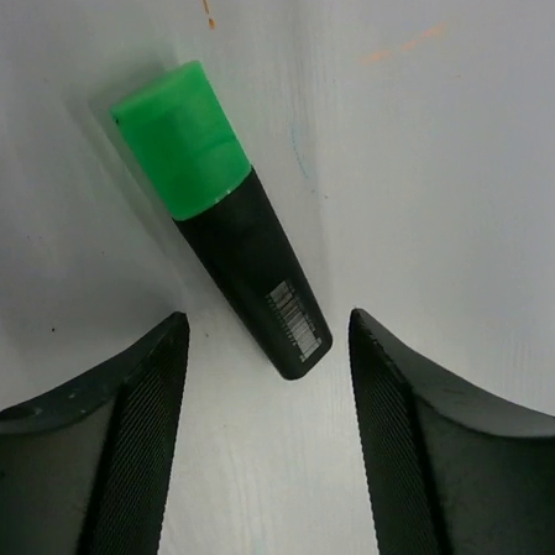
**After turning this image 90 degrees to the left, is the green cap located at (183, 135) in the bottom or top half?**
bottom

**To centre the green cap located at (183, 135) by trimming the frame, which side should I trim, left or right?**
right

